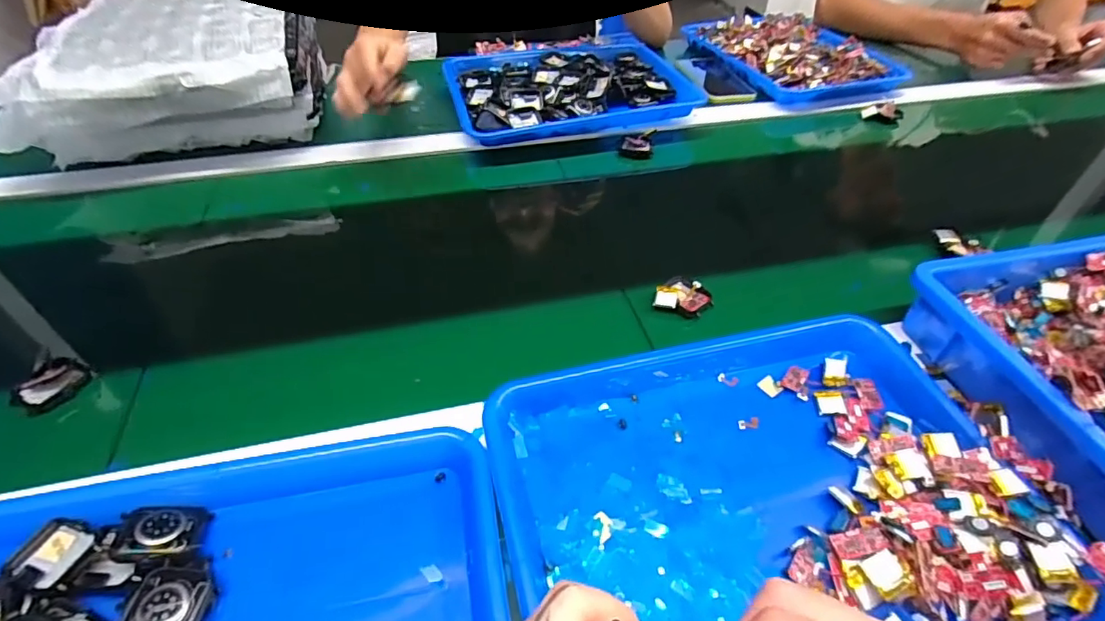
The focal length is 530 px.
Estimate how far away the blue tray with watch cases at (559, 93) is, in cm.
75.3
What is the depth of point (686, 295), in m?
0.489
